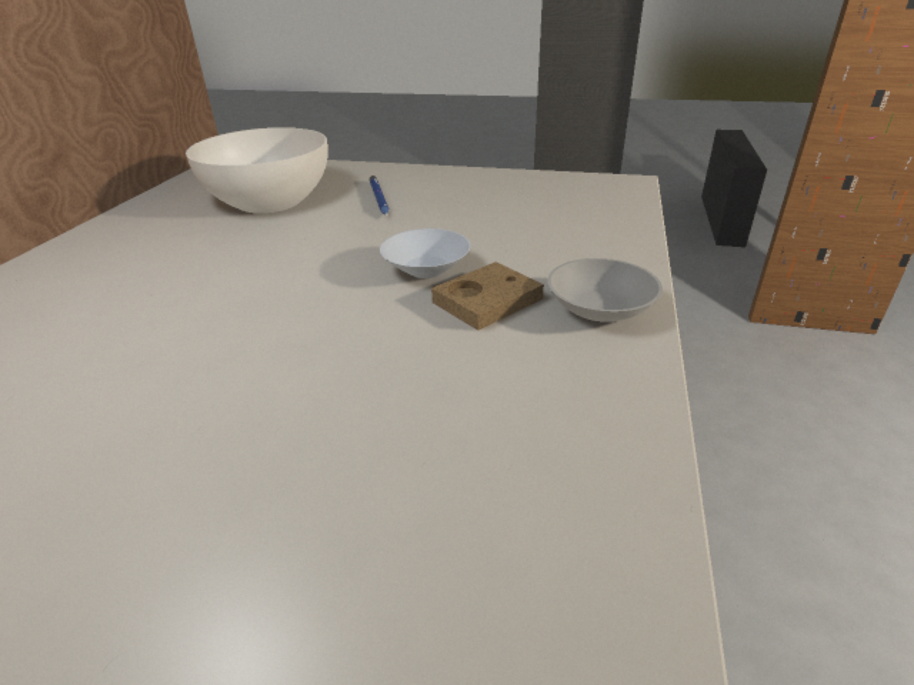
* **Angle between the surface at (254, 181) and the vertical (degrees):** 14
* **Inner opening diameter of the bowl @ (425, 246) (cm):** 9.1
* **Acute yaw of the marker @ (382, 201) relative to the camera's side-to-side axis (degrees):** 76
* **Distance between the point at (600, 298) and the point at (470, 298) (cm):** 12.5
